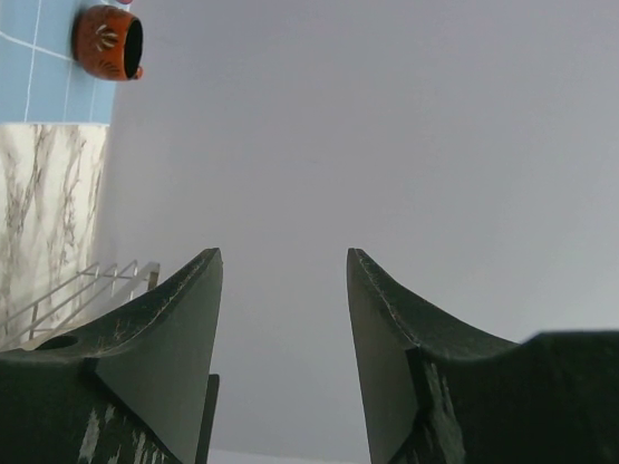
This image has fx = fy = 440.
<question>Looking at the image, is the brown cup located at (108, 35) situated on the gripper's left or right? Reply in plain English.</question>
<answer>Left!</answer>
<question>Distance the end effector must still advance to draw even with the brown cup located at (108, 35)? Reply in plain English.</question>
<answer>Something like 35.6 centimeters.</answer>
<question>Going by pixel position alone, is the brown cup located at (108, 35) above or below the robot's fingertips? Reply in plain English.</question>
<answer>In the frame, the brown cup located at (108, 35) is above the robot's fingertips.</answer>
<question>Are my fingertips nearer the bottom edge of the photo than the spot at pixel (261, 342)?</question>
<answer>No.</answer>
